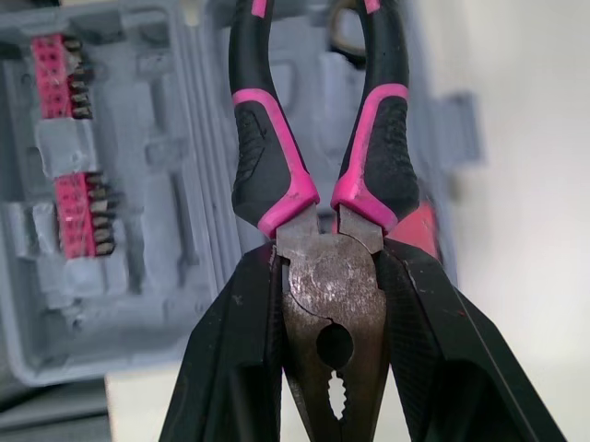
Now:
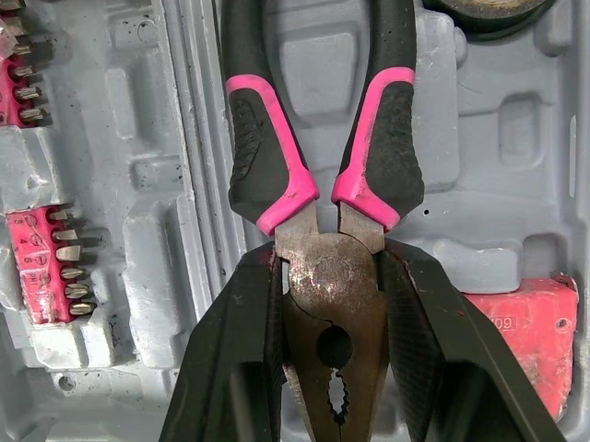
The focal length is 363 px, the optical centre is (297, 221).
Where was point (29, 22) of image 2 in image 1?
[83, 56]
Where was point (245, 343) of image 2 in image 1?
on the gripper
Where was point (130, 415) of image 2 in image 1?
[138, 332]
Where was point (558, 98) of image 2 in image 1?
hidden
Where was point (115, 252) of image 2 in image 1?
[130, 209]
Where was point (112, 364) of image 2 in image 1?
[127, 289]
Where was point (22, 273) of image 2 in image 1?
[62, 220]
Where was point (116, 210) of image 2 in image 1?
[135, 176]
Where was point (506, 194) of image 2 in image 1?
hidden
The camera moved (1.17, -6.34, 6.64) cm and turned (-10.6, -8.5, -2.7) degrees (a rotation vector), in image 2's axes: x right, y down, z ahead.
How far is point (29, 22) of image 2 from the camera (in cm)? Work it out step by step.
Same point in image 1: (83, 56)
Lens distortion: small
Without the rotation = (83, 56) rotated by (10.6, 8.5, 2.7) degrees = (141, -26)
Disparity in x = 141 − 29 = 112 px
Pixels from centre = 141 − 297 = -156 px
Depth = (focal length × move right − pixels from centre × move ahead) / disparity = (363 × 1.17 − (-156) × 6.64) / 112 = (424.71 − (-1035.84)) / 112 = 1460.55 / 112 = 13.0 cm
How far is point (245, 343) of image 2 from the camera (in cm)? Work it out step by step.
Same point in image 1: it moves with the camera, so can't triangulate
Depth by eye ≈ 6.1 cm
